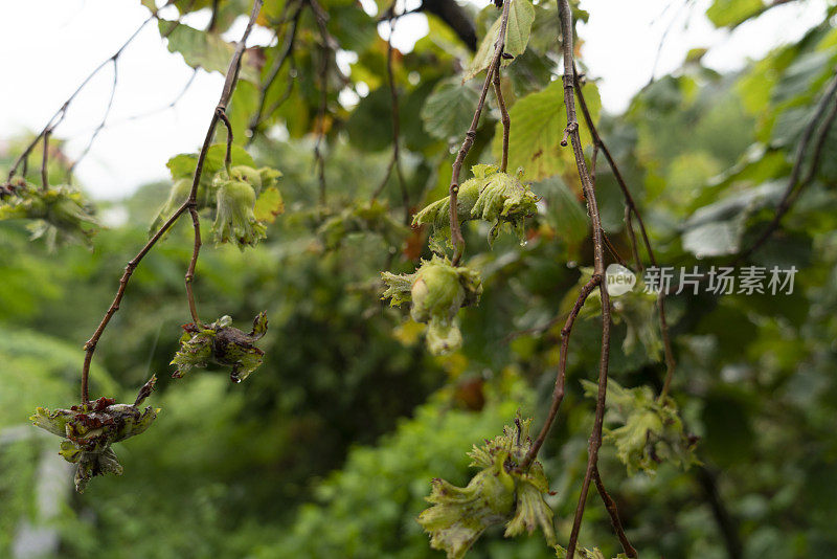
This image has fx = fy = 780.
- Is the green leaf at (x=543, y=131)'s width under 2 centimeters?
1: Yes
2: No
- 2: No
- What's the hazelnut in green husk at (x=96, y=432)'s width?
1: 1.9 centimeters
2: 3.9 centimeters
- 2: 3.9 centimeters
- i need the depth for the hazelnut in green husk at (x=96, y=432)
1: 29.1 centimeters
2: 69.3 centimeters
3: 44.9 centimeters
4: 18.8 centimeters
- 1: 29.1 centimeters
